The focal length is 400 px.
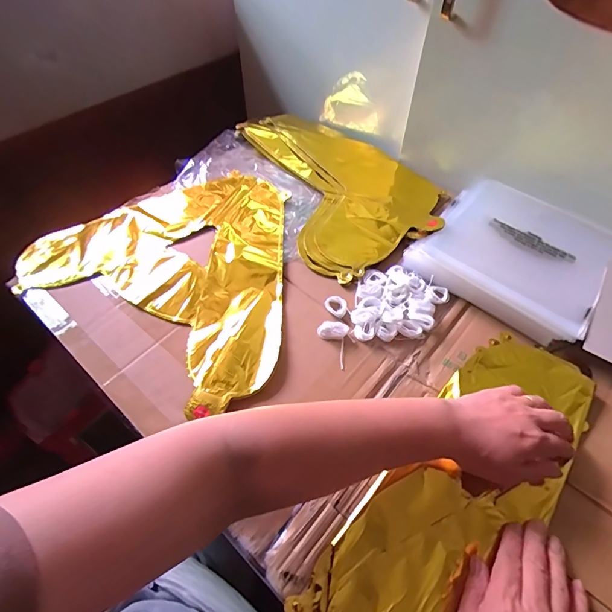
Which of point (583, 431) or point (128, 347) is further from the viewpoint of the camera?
point (128, 347)

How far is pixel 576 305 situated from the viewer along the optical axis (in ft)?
1.60

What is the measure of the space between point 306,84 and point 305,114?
0.222ft

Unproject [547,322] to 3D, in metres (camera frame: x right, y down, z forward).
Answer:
(0.291, 0.020, 0.481)

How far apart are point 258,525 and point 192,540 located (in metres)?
0.13

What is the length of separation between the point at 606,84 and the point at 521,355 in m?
0.40

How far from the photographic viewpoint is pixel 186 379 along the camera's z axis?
17.52 inches

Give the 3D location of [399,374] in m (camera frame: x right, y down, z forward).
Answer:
(0.108, 0.079, 0.461)

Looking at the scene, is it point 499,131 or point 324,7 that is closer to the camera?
point 499,131

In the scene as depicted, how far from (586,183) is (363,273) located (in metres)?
0.38

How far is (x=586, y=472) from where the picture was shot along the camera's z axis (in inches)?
15.65

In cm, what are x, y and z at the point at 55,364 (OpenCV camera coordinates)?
(-58.2, 13.7, 92.6)

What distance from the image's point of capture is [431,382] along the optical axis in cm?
45.6

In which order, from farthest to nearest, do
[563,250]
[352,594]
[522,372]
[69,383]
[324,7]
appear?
[69,383], [324,7], [563,250], [522,372], [352,594]

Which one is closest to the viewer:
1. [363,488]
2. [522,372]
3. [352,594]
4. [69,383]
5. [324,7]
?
[352,594]

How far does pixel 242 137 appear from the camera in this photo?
29.66 inches

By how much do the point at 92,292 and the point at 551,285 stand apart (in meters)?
0.60

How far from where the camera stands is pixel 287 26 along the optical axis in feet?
3.01

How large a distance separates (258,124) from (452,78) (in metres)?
0.37

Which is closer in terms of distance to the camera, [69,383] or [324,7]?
[324,7]

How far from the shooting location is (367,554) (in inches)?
13.91

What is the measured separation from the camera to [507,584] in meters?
0.31

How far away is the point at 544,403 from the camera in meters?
0.39
